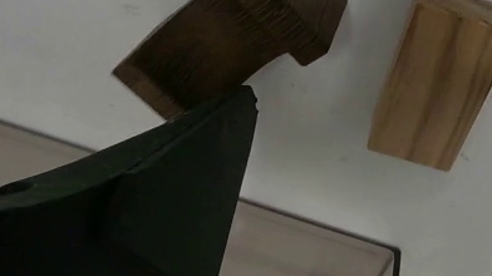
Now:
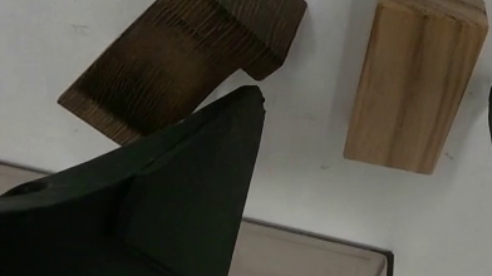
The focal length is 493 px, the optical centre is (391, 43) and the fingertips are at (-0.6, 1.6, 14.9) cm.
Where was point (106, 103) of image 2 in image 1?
[155, 77]
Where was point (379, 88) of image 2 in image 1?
[409, 84]
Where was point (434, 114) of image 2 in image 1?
[458, 112]
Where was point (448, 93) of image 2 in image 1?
[473, 93]
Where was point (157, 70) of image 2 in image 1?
[204, 51]
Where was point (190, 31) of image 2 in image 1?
[239, 17]
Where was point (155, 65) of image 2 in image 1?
[202, 46]
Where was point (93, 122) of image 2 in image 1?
[142, 94]
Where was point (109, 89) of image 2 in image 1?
[160, 65]
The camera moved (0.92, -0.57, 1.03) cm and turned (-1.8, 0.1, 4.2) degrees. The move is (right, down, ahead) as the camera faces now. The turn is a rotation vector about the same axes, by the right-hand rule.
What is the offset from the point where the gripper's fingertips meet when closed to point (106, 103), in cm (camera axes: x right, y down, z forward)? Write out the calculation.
Match in image 1: (155, 77)
Lens distortion: small
Corrected for the turn = (155, 77) rotated by (1.8, -0.1, -4.2) degrees = (157, 79)
Disparity in x = 157 − 106 = 51 px
Pixels from centre = 157 − 391 = -234 px
Depth = (focal length × move right − pixels from centre × move ahead) ÷ disparity = (493 × 0.92 − (-234) × 1.03) ÷ 51 = (453.56 − (-241.02)) ÷ 51 = 694.58 ÷ 51 = 13.6 cm
Right of the camera = (x − centre x) × depth ÷ focal length = (106 − 391) × 13.6 ÷ 493 = -7.9 cm
Down from the camera = (y − centre y) × depth ÷ focal length = (103 − 43) × 13.6 ÷ 493 = 1.7 cm
Offset = (right, down, depth) − fingertips = (-7.9, 1.7, 13.6) − (-0.6, 1.6, 14.9) = (-7.3, 0.1, -1.3) cm
Between the fingers? no
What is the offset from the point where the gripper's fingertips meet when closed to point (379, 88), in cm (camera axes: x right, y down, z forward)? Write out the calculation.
Match in image 1: (409, 84)
Lens distortion: small
Corrected for the turn = (409, 84) rotated by (1.8, -0.1, -4.2) degrees = (410, 67)
Disparity in x = 410 − 379 = 31 px
Pixels from centre = 410 − 391 = 19 px
Depth = (focal length × move right − pixels from centre × move ahead) ÷ disparity = (493 × 0.92 − 19 × 1.03) ÷ 31 = (453.56 − 19.57) ÷ 31 = 433.99 ÷ 31 = 14.0 cm
Right of the camera = (x − centre x) × depth ÷ focal length = (379 − 391) × 14.0 ÷ 493 = -0.3 cm
Down from the camera = (y − centre y) × depth ÷ focal length = (88 − 43) × 14.0 ÷ 493 = 1.3 cm
Offset = (right, down, depth) − fingertips = (-0.3, 1.3, 14.0) − (-0.6, 1.6, 14.9) = (0.3, -0.3, -0.9) cm
Between the fingers? yes
